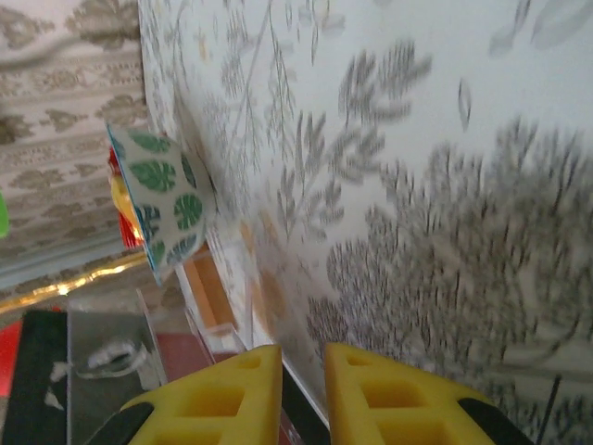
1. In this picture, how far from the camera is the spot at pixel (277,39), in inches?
4.7
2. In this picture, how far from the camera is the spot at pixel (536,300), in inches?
2.6
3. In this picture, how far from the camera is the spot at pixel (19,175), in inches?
19.4
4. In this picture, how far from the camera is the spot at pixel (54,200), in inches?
23.5
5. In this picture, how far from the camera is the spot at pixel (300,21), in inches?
4.1
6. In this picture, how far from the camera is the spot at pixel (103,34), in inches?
13.1
